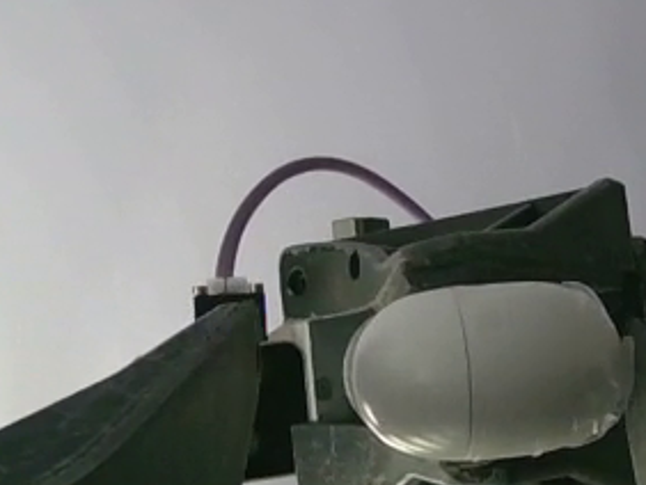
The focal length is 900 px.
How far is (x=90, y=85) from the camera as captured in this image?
0.71m

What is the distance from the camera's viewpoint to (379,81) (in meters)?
0.68

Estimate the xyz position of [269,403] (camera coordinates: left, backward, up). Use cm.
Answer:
(1.6, -28.1, -4.9)

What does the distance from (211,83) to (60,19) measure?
0.12m

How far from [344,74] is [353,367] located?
56.0 cm

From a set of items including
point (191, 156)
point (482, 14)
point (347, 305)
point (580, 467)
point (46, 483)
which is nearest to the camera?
point (46, 483)

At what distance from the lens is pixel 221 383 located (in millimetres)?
128

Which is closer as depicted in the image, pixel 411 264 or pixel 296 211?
pixel 411 264

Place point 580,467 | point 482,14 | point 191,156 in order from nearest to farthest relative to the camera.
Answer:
1. point 580,467
2. point 482,14
3. point 191,156

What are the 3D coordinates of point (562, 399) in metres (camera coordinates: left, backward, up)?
(-0.036, -0.132, -0.024)

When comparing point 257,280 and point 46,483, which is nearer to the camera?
point 46,483

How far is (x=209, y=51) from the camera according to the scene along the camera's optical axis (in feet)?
2.26

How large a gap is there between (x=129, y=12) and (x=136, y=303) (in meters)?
0.25

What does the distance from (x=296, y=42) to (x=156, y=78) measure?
4.38 inches

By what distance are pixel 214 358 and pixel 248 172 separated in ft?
1.99

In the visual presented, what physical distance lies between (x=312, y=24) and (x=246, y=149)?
11.4cm

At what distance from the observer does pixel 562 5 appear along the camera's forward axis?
2.099ft

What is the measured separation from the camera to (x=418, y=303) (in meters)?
0.14

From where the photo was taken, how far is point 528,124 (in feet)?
2.23

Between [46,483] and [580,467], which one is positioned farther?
[580,467]

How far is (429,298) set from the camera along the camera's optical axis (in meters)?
0.14

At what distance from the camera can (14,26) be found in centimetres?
69.8

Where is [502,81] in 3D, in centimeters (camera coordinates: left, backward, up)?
(-13.7, -66.9, 12.3)
